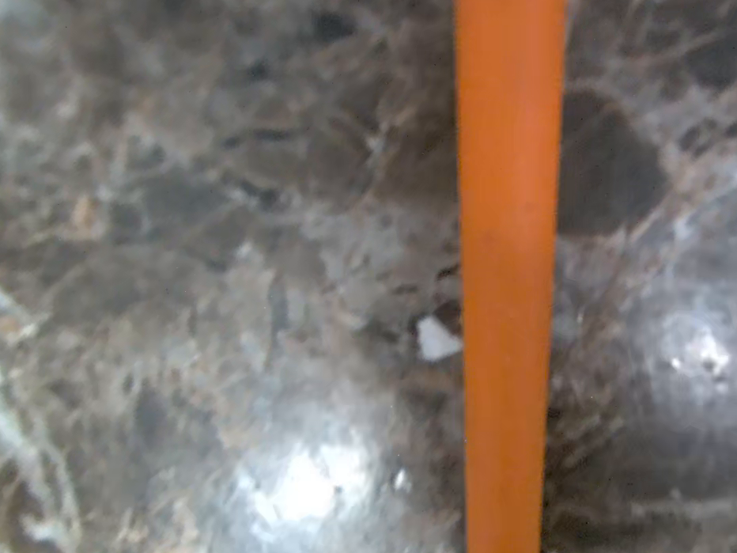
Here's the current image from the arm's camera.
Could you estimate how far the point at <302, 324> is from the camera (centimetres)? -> 7.8 cm
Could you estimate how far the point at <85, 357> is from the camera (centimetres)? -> 8.7 cm
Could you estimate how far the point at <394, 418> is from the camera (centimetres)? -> 7.9 cm
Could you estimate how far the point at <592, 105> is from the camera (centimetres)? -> 6.1 cm
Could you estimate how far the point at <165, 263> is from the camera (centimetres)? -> 8.0 cm
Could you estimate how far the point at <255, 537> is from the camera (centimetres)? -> 9.1 cm
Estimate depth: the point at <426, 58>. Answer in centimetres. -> 6.4 cm
